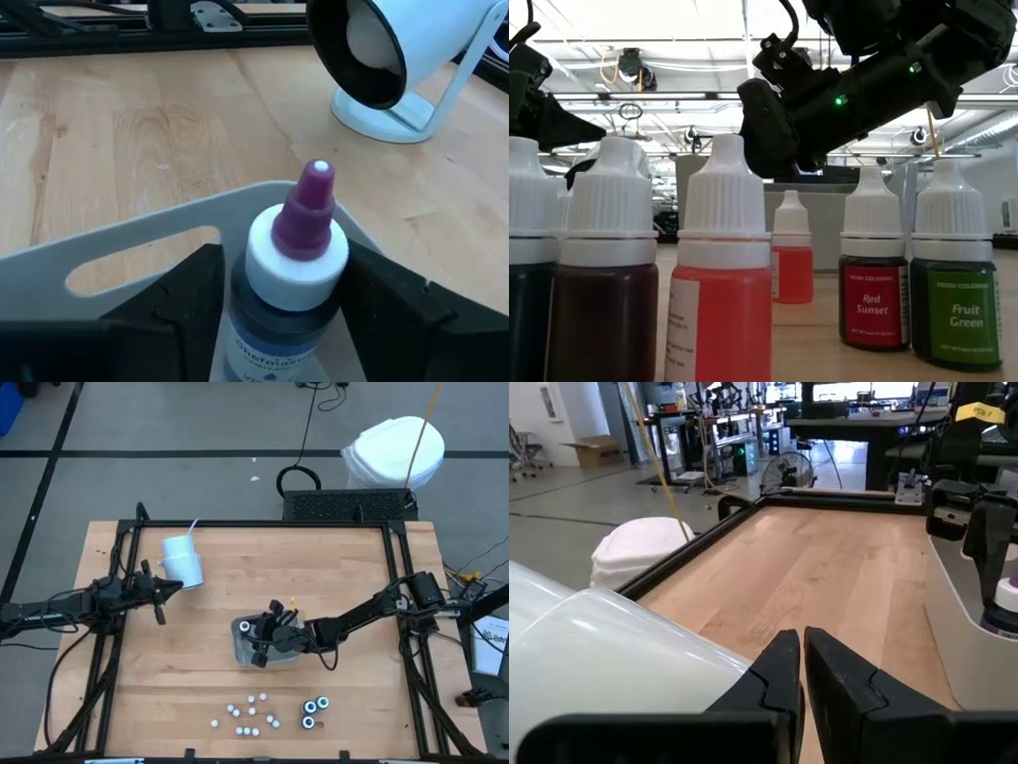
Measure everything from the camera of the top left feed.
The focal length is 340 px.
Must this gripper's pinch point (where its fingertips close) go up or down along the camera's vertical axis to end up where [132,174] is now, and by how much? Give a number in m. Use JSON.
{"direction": "up", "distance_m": 0.031}

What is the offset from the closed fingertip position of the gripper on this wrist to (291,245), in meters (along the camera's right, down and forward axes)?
(0.001, -0.006, -0.027)

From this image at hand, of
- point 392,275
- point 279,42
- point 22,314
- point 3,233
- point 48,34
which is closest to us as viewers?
point 392,275

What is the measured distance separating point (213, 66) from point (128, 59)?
0.303 feet

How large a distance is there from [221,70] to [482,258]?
29.5 centimetres

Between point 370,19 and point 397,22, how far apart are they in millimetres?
38

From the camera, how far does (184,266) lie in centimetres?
8.3

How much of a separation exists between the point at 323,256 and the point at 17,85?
353 mm

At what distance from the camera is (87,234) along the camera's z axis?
11.1 cm

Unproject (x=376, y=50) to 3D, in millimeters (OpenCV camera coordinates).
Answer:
(93, -107, 265)

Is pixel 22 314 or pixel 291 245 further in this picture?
pixel 22 314

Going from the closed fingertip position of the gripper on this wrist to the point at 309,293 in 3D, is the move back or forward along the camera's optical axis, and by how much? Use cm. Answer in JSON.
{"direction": "back", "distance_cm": 2.5}

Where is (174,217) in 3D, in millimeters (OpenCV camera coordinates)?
(-29, 9, 123)

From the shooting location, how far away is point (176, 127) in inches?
11.61

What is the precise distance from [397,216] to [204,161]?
5.82 inches

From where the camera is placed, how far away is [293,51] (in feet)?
1.402

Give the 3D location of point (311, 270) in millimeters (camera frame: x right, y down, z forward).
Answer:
(14, 19, 83)

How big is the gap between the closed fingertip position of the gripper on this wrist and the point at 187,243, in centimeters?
11.3

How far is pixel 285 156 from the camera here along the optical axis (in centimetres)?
28.1

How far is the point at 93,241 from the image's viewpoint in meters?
0.110

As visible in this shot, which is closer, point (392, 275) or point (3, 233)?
point (392, 275)

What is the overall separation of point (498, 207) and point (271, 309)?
0.249 m

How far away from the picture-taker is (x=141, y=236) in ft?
0.392

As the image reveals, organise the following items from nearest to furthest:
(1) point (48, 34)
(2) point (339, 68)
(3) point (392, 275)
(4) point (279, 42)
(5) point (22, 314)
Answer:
(3) point (392, 275) → (5) point (22, 314) → (2) point (339, 68) → (1) point (48, 34) → (4) point (279, 42)

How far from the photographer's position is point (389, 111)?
1.057 ft

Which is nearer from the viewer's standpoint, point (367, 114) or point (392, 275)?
point (392, 275)

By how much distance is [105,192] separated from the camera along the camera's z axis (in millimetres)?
233
